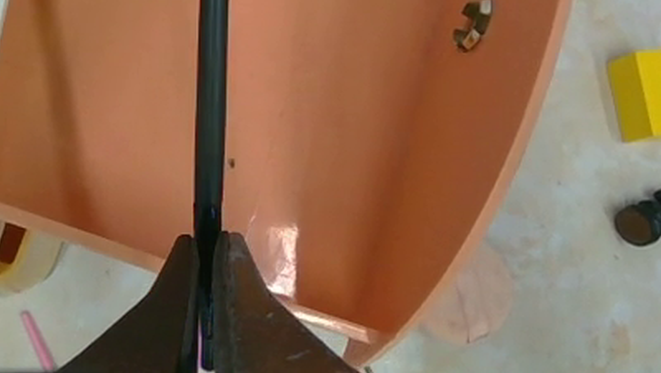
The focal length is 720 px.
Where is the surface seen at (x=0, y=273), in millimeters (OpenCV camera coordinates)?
(-92, 25, 189)

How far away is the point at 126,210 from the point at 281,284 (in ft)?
0.16

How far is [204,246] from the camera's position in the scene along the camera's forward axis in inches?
5.33

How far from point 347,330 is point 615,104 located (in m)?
0.33

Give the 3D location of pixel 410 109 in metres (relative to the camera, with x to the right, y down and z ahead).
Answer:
(0.023, -0.024, 0.225)

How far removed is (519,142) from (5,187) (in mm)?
134

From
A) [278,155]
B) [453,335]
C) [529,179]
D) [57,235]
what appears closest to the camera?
[57,235]

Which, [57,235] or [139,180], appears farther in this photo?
[139,180]

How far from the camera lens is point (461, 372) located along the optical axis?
0.41 metres

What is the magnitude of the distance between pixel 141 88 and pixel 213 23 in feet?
0.25

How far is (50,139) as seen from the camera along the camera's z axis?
7.64 inches

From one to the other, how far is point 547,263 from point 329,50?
0.845 ft

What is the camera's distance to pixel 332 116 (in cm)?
22.2

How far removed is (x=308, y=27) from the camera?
0.733 feet

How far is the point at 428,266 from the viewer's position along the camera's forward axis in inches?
7.20

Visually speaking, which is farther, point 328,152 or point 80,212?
point 328,152

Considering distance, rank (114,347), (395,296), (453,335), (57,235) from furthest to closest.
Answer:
(453,335) > (395,296) > (57,235) > (114,347)

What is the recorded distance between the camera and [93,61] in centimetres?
20.1

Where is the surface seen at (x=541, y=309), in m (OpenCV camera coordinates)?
(0.116, 0.069, 0.429)

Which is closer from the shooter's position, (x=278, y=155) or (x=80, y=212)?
(x=80, y=212)

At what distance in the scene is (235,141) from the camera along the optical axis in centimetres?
21.2

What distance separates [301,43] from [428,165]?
0.182ft

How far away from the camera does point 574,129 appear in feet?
1.48
